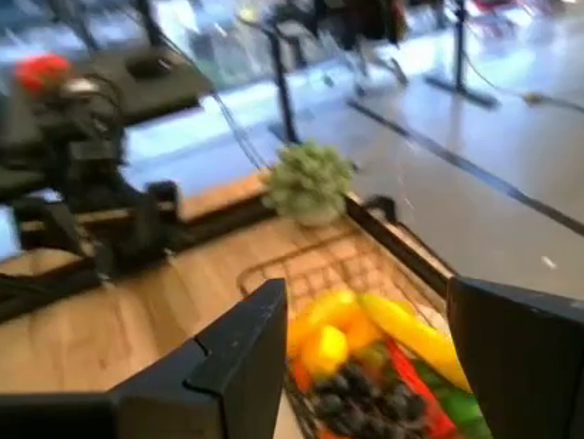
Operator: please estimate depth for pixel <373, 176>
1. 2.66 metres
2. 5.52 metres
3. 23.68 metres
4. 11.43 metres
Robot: 1. 2.66 metres
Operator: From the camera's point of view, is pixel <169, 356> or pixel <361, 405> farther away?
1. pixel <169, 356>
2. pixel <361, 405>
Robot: 2. pixel <361, 405>
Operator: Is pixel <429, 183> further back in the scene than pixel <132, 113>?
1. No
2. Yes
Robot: 2. Yes
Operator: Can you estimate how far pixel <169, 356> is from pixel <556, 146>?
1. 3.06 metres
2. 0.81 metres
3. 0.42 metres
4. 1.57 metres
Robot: 1. 3.06 metres
